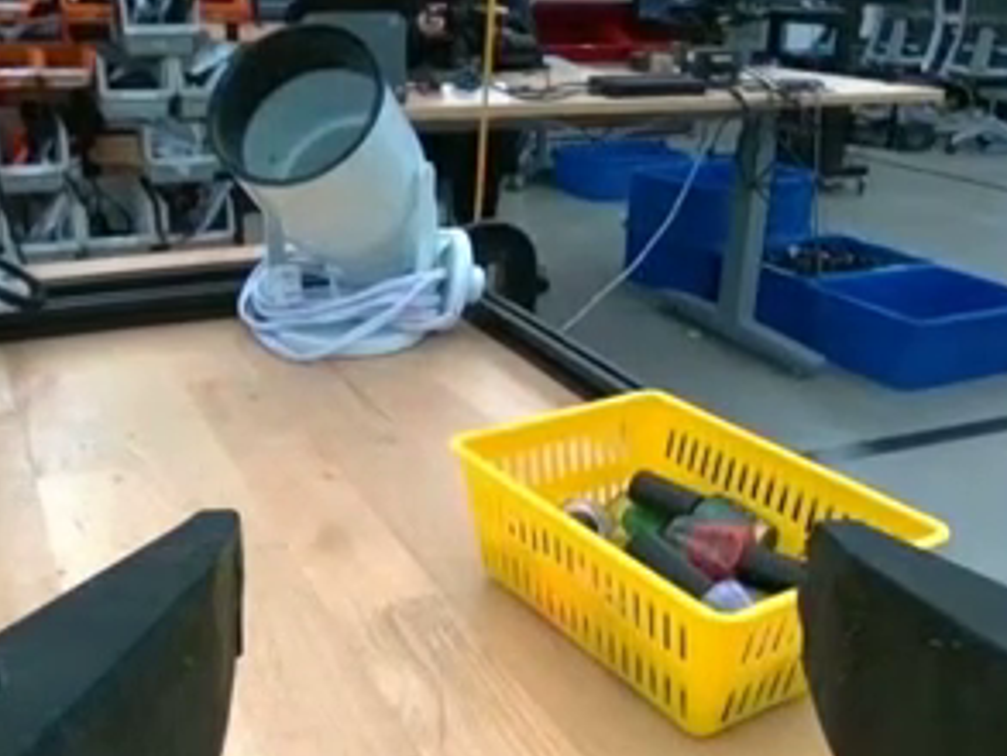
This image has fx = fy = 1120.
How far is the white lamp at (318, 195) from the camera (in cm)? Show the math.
Actual span ≈ 20.0 cm
Endpoints: (254, 44), (385, 351)
Span in the image = √((385 - 254)² + (351 - 44)²) = 334 px
Depth = focal length × actual span / span in the image = 1120 × 20.0 / 334 = 67.1 cm
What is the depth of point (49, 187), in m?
2.194
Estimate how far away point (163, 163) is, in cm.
224.9
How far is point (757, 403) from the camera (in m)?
2.708
